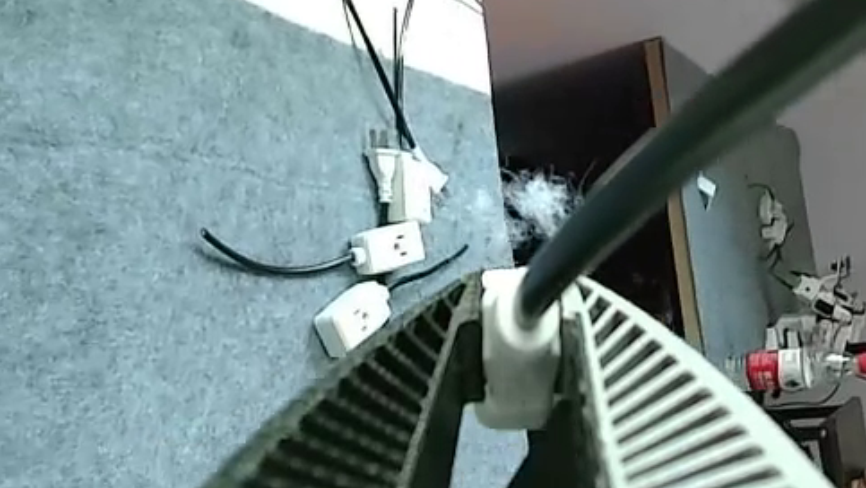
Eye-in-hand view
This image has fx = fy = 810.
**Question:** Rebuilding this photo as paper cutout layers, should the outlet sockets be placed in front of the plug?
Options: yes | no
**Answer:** no

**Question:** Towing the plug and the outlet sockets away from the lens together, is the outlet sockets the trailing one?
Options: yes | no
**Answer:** no

